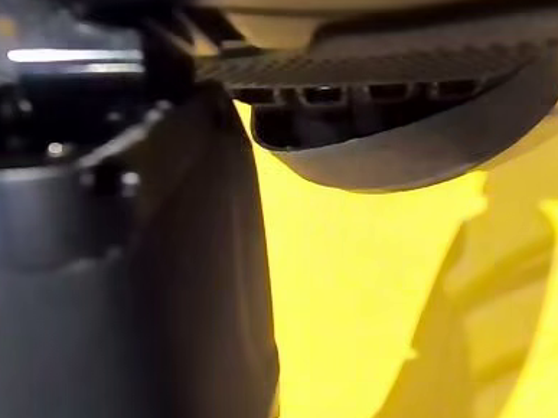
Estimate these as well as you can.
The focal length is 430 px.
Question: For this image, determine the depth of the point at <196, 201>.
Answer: About 5.2 cm

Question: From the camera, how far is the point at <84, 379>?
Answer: About 4.5 cm

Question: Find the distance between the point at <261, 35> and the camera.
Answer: About 5.4 cm

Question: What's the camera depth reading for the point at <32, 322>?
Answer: About 4.3 cm

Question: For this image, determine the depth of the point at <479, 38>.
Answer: About 5.6 cm

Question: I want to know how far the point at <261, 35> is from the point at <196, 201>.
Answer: About 2.2 cm

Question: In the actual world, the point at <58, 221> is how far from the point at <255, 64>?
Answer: About 3.3 cm

